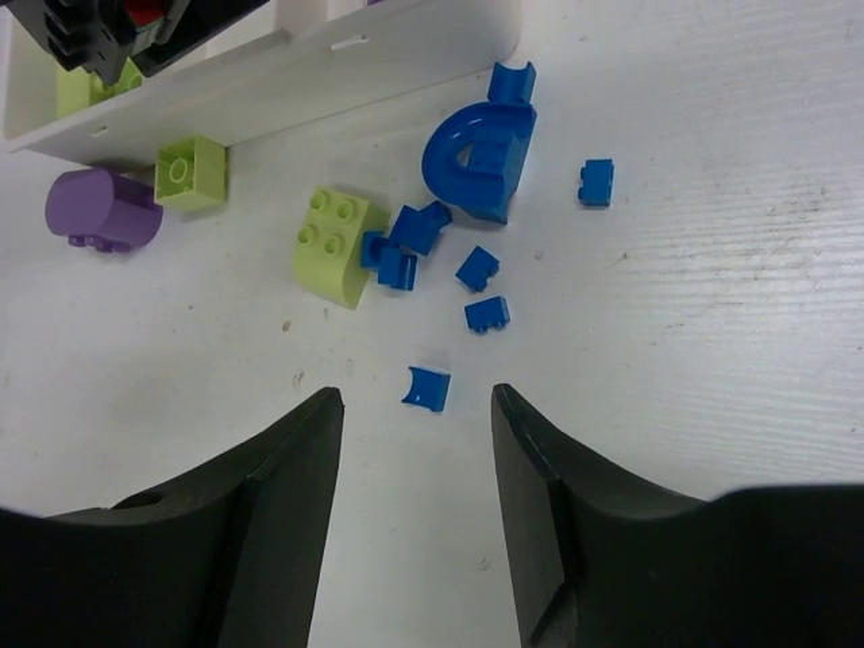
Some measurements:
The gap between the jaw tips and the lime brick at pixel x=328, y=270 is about 10 cm.
